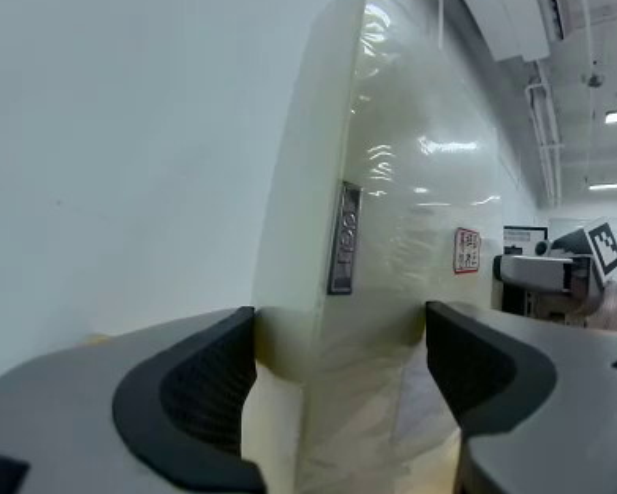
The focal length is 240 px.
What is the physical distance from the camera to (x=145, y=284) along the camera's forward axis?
484mm

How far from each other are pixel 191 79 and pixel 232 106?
117 millimetres

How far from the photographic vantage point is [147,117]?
16.69 inches

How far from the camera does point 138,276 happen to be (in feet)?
1.557

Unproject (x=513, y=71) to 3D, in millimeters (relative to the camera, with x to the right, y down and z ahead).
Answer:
(2406, -1978, 1653)

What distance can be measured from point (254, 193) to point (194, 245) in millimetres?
187

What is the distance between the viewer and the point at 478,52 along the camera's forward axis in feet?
4.975

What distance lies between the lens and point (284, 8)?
505 millimetres

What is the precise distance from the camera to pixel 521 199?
277.2cm

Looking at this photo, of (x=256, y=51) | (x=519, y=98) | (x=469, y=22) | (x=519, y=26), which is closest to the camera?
(x=256, y=51)

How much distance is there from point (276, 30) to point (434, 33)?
123.5cm

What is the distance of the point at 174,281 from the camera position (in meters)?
0.516

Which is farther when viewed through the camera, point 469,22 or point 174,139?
point 469,22

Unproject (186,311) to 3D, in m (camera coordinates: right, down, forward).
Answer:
(-0.275, 0.153, 0.537)

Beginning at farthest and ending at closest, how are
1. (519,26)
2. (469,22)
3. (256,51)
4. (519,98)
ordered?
(519,98)
(469,22)
(519,26)
(256,51)

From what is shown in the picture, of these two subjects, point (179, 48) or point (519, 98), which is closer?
point (179, 48)

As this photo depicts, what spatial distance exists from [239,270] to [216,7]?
688 millimetres

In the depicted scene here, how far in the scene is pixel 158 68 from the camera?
40.3 centimetres

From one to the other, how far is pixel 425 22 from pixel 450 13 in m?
0.844

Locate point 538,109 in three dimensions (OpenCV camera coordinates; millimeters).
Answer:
(2540, -1403, 1579)

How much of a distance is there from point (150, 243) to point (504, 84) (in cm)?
371.6

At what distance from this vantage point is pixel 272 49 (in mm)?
526

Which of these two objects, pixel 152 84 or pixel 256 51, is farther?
pixel 256 51
